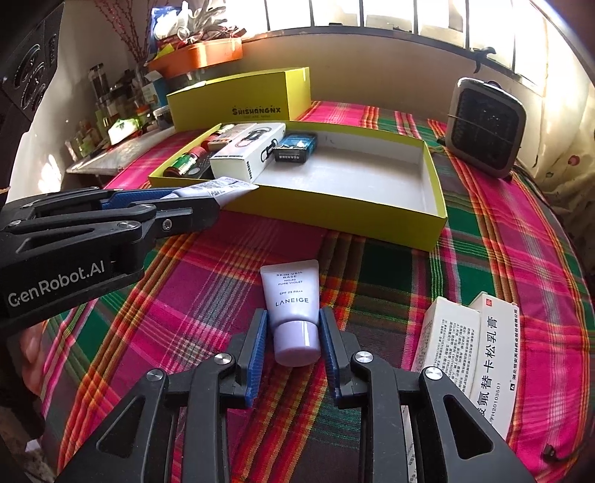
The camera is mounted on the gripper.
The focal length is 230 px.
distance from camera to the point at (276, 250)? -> ~16.4 centimeters
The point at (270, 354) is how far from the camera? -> ~11.7 centimeters
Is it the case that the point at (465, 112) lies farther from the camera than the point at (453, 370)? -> Yes
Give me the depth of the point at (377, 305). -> ~13.1 centimeters
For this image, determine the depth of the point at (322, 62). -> ~45.8 centimeters
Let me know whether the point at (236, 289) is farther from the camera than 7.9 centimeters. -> Yes
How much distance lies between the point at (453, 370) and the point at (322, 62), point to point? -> ~69.1 centimeters
